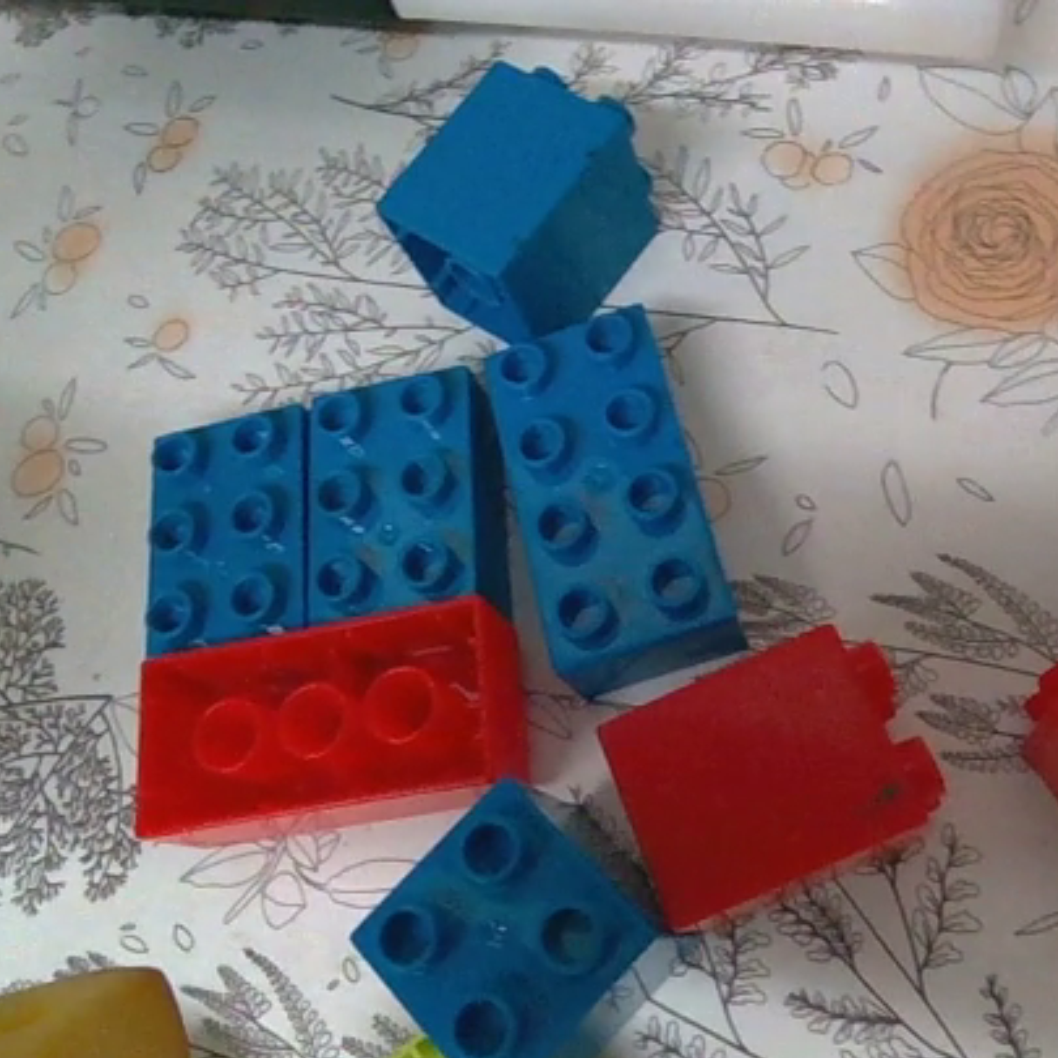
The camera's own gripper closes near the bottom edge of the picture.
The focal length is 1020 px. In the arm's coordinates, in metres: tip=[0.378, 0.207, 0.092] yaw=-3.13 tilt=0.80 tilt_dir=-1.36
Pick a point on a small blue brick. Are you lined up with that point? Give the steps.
Small blue brick: at (502, 936)
Where the gripper would land, going straight down: (775, 1003)
Gap right in the picture ~ -0.032 m
Gap up in the picture ~ 0.009 m
Picture right, in the arm's axes = (cos(yaw), sin(yaw)) = (cos(-3.13), sin(-3.13)) = (-1.000, -0.012)
Picture up, in the arm's axes = (-sin(yaw), cos(yaw)) = (0.012, -1.000)
Move = gap right * picture right + gap up * picture up = -0.032 * (-1.000, -0.012) + 0.009 * (0.012, -1.000) = (0.032, -0.009) m
New position = tip + move = (0.378, 0.207) + (0.032, -0.009) = (0.410, 0.198) m
Distance to move = sqrt(0.032**2 + (-0.009)**2) = 0.033 m
Lined up (within 0.02 m)? 0.033 >= 0.02, so no
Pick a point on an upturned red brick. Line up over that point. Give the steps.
Upturned red brick: at (330, 714)
Where the gripper would land, going straight down: (775, 1003)
Gap right in the picture ~ -0.070 m
Gap up in the picture ~ 0.047 m
Picture right, in the arm's axes = (cos(yaw), sin(yaw)) = (cos(-3.13), sin(-3.13)) = (-1.000, -0.012)
Picture up, in the arm's axes = (-sin(yaw), cos(yaw)) = (0.012, -1.000)
Move = gap right * picture right + gap up * picture up = -0.070 * (-1.000, -0.012) + 0.047 * (0.012, -1.000) = (0.071, -0.046) m
New position = tip + move = (0.378, 0.207) + (0.071, -0.046) = (0.449, 0.161) m
Distance to move = sqrt(0.071**2 + (-0.046)**2) = 0.085 m
Lined up before the move (within 0.02 m)? 0.085 >= 0.02, so no
